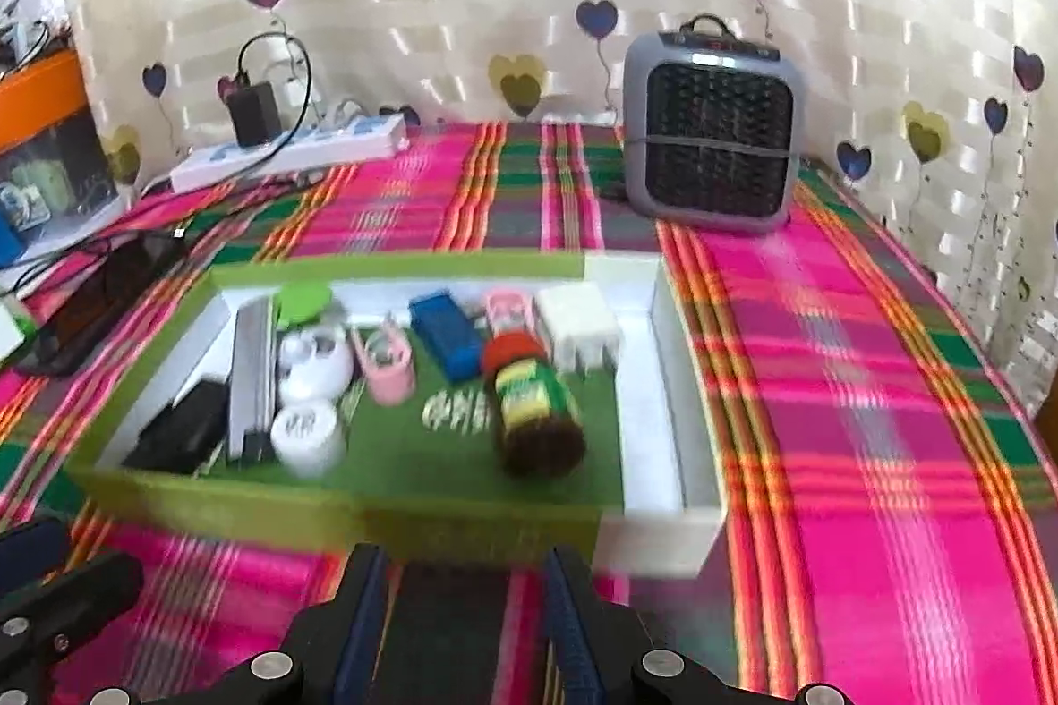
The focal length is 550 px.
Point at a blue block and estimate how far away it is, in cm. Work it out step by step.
Pixel: (447, 335)
Opposite edges: (427, 351), (472, 321)
Apparent size = sqrt((472 - 427)**2 + (351 - 321)**2) = 54 px
Actual size ~ 2.4 cm
Distance from the camera = focal length * actual size / apparent size = 550 * 2.4 / 54 = 24.4 cm
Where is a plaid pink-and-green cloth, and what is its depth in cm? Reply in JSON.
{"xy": [866, 447], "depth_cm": 19.1}
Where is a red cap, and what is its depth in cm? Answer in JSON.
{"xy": [514, 352], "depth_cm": 20.5}
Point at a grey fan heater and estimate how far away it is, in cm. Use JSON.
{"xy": [712, 130], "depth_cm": 27.4}
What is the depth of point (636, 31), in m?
0.430
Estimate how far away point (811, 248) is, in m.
0.311
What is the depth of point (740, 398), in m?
0.218
